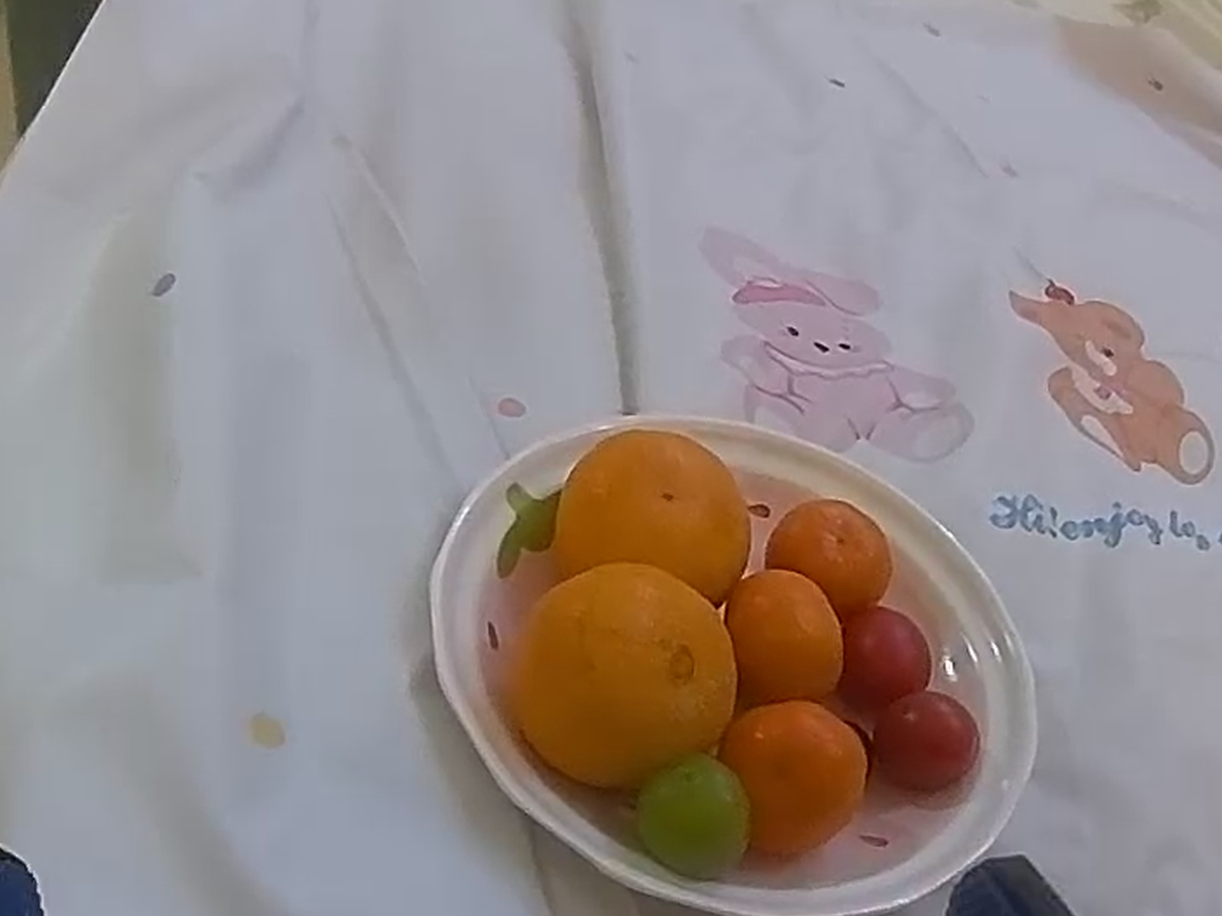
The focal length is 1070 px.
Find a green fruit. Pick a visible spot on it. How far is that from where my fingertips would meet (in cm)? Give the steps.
Where the fingertips would meet: at (487, 833), depth ≈ 13.1 cm
Green fruit: at (692, 812), depth ≈ 26.3 cm
Ahead = object depth - fingertip depth = 26.3 - 13.1 = 13.2 cm
Right of the fingertips ≈ 5.2 cm
Down from the fingertips ≈ 3.1 cm
Distance = √(ahead² + right² + down²) = √(13.2² + 5.2² + 3.1²) = 14.5 cm
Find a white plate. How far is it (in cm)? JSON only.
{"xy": [979, 812], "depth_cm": 28.5}
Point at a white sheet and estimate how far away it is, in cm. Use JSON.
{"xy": [310, 412], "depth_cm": 36.7}
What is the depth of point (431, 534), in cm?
34.4
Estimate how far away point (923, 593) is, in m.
0.358
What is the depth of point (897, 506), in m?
0.371
